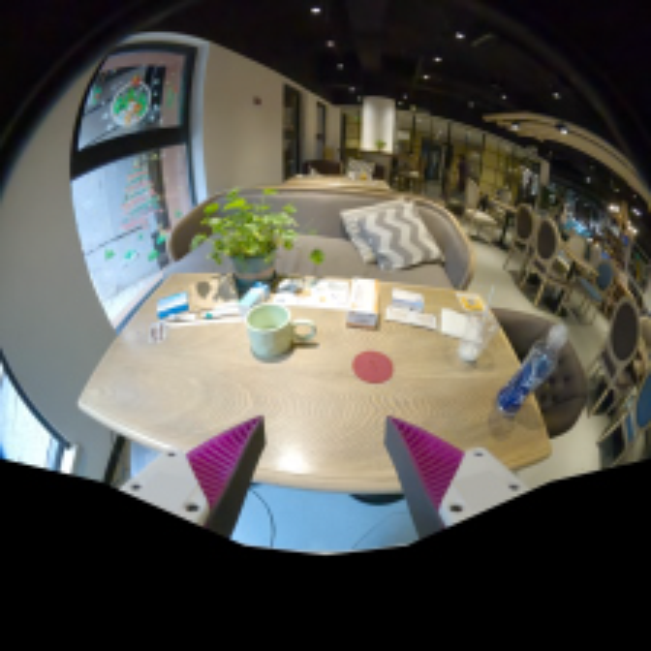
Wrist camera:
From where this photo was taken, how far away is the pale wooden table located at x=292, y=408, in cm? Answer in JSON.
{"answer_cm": 45.7}
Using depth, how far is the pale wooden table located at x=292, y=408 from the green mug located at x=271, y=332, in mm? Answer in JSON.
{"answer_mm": 156}
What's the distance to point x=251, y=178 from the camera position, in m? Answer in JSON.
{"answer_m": 2.374}
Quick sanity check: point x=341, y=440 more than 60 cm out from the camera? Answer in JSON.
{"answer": false}
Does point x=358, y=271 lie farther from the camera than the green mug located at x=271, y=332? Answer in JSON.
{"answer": true}
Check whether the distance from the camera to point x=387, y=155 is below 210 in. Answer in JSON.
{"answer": true}
